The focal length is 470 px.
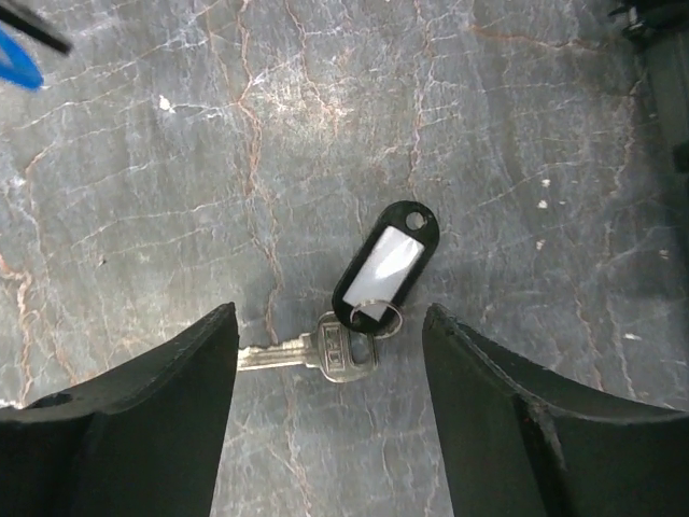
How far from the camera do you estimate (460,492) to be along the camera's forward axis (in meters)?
0.106

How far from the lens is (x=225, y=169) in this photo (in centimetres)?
15.7

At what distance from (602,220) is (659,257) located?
0.077 ft

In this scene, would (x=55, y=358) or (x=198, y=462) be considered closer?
(x=198, y=462)

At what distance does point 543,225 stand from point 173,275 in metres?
0.128

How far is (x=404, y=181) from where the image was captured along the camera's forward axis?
0.515 feet

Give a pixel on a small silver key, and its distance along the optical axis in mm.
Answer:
(327,349), 163 mm

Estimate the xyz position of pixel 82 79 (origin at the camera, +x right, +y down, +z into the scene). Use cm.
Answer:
(-8.9, -6.1, 15.5)

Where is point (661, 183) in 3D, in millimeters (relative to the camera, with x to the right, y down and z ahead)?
(106, -25, 156)

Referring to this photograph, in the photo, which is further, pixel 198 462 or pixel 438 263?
pixel 438 263

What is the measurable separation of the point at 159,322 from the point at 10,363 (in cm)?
5.8

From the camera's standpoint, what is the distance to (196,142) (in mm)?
157

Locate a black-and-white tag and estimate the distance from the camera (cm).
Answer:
(387, 265), 15.8 cm

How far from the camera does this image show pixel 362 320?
161 millimetres

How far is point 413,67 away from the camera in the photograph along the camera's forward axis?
6.03 inches

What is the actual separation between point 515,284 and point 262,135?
0.327 feet

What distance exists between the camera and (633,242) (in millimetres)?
158

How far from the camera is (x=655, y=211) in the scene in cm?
15.7
